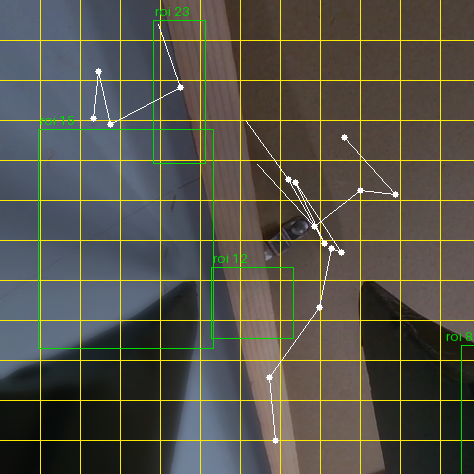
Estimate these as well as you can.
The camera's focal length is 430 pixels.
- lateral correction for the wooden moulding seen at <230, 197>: Left by 1.4 cm.
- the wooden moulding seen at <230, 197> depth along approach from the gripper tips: 1.1 cm.
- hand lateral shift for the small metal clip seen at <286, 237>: Right by 0.4 cm.
